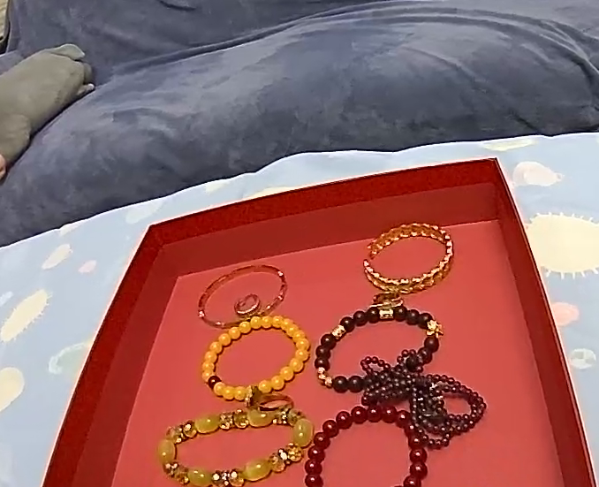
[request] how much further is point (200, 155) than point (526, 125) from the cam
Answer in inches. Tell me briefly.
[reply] Around 5.0 inches, I think.
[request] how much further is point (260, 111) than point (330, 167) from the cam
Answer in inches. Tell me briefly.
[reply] Around 17.0 inches, I think.
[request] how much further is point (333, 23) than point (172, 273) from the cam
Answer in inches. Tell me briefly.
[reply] Around 25.8 inches, I think.
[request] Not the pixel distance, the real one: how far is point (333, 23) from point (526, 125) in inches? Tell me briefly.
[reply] approx 17.9 inches
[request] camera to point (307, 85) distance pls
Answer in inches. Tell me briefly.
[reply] Approximately 35.1 inches.
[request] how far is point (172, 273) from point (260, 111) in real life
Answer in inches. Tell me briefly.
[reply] Looks like 22.1 inches.
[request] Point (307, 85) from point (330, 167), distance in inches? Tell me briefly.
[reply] roughly 18.2 inches
